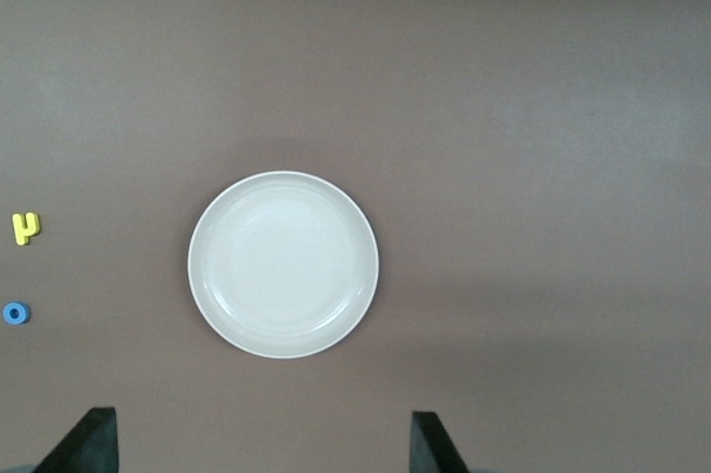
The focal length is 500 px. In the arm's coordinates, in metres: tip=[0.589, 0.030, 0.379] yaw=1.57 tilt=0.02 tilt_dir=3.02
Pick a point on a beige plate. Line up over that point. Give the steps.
Beige plate: at (283, 264)
Spot straight below the gripper: (287, 260)
Gap right in the image: about -0.004 m
Gap up in the image: about -0.004 m
Image right, in the arm's axes = (cos(yaw), sin(yaw)) = (cos(1.57), sin(1.57)) = (0.001, 1.000)
Image up, in the arm's axes = (-sin(yaw), cos(yaw)) = (-1.000, 0.001)
Move = gap right * image right + gap up * image up = -0.004 * (0.001, 1.000) + (-0.004) * (-1.000, 0.001) = (0.004, -0.004) m
New position = tip + move = (0.589, 0.030) + (0.004, -0.004) = (0.593, 0.026) m
Distance to move = sqrt(0.004^2 + (-0.004)^2) = 0.006 m
Lined up before the move (within 0.02 m)? 0.006 < 0.02, so yes
